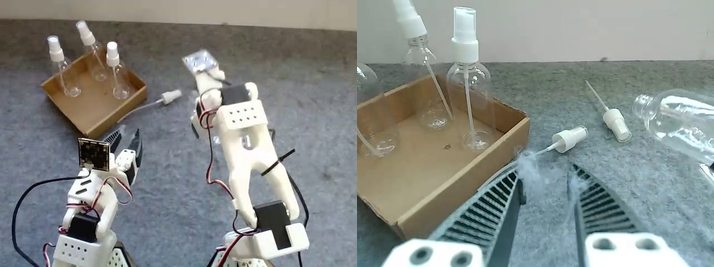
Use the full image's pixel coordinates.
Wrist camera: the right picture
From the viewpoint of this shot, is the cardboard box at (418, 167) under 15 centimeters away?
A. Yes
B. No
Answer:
B
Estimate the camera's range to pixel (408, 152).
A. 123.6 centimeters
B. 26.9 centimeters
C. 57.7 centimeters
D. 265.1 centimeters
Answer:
B
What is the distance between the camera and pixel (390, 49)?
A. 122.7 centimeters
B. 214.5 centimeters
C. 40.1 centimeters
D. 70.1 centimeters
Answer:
C
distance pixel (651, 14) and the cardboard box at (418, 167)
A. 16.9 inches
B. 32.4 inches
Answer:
A
